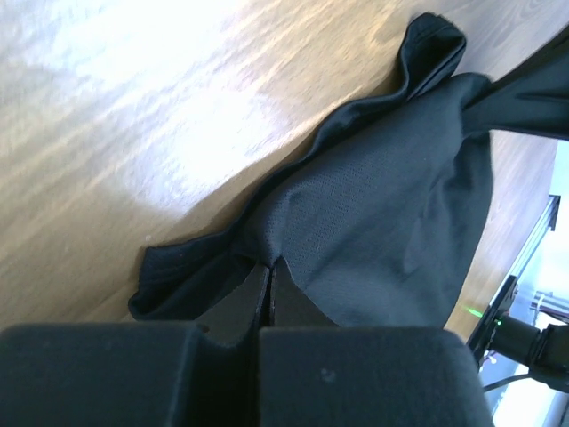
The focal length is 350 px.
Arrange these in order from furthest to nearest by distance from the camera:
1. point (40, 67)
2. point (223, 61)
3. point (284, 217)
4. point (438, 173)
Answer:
1. point (438, 173)
2. point (284, 217)
3. point (223, 61)
4. point (40, 67)

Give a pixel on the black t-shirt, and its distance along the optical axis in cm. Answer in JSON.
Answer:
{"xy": [391, 213], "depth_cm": 21.3}

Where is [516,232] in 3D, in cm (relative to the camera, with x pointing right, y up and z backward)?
(35.9, -2.3, -53.8)

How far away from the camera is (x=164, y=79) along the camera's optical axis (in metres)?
0.12

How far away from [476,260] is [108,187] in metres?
0.44

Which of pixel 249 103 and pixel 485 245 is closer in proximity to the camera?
pixel 249 103

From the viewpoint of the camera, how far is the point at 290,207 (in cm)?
15.3

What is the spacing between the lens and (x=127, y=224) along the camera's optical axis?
0.396ft

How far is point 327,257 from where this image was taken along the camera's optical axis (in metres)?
0.18

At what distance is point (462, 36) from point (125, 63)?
20.6 centimetres

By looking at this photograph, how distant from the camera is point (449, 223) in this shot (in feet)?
0.92

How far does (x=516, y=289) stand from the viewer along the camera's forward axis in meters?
0.61

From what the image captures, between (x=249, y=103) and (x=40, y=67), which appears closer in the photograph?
(x=40, y=67)

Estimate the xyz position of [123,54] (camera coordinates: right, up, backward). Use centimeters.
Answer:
(-5.0, 5.0, -10.5)

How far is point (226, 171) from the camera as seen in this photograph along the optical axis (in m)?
0.14

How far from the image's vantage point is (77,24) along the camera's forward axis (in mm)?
96

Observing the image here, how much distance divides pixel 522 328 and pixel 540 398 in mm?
639

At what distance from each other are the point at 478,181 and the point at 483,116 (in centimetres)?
6.2
